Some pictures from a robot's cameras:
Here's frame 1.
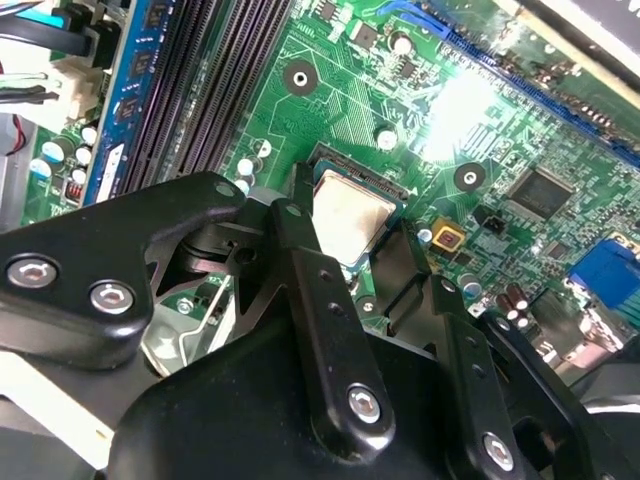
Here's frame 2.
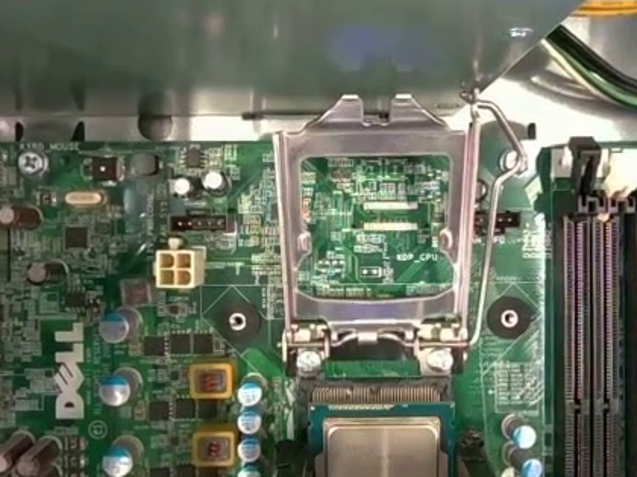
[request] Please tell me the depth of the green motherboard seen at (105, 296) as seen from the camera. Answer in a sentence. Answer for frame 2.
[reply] Seen from the camera, the green motherboard seen at (105, 296) lies at a depth of 6.6 inches.
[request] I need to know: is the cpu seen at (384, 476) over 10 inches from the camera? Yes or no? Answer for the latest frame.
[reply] No
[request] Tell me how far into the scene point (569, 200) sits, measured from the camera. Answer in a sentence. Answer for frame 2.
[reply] Seen from the camera, point (569, 200) lies at a depth of 6.4 inches.
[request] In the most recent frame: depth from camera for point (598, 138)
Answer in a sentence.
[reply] The distance between the lens and point (598, 138) is 6.8 inches.
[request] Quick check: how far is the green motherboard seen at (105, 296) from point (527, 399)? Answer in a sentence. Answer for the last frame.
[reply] From the green motherboard seen at (105, 296) to point (527, 399) it is 4.8 inches.
